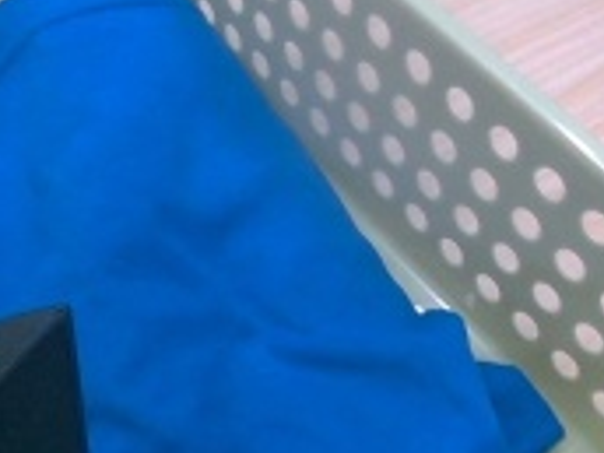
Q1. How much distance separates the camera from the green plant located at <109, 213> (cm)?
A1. Green plant not found

